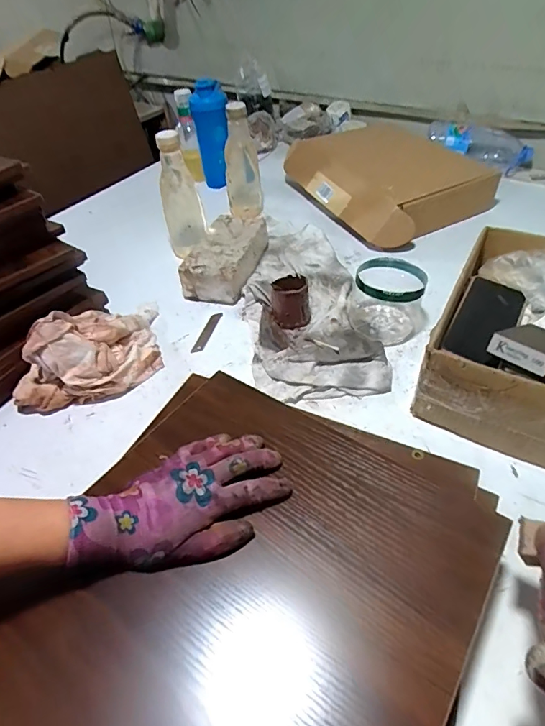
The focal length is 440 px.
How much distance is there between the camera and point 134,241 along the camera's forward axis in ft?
4.86

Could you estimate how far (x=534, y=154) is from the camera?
1.10m

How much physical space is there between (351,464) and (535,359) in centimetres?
24.2

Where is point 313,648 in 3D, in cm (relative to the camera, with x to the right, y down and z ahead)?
(3.1, 21.7, 33.2)

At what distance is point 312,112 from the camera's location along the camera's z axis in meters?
1.28

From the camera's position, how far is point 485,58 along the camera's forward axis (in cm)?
104.7

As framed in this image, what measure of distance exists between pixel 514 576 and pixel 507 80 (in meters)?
1.11

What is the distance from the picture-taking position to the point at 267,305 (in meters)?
0.76

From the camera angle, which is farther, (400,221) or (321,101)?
(321,101)

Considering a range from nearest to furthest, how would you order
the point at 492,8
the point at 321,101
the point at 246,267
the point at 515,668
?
the point at 515,668 < the point at 246,267 < the point at 492,8 < the point at 321,101

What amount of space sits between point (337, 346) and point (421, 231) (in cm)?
41.2

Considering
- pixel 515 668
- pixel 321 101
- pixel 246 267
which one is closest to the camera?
pixel 515 668

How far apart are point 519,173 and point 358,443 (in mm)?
1012

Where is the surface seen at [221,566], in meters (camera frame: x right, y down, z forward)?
(-0.044, 0.174, 0.373)

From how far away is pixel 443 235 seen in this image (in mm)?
906

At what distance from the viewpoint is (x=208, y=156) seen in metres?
1.08

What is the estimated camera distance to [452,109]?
44.43 inches

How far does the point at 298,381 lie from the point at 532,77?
0.96 metres

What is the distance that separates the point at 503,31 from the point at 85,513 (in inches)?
51.02

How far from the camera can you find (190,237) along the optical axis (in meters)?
0.87

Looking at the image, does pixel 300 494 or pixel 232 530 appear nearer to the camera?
pixel 232 530

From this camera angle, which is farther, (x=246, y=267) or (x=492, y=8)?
(x=492, y=8)

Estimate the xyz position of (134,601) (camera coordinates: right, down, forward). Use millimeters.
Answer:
(-113, 195, 356)
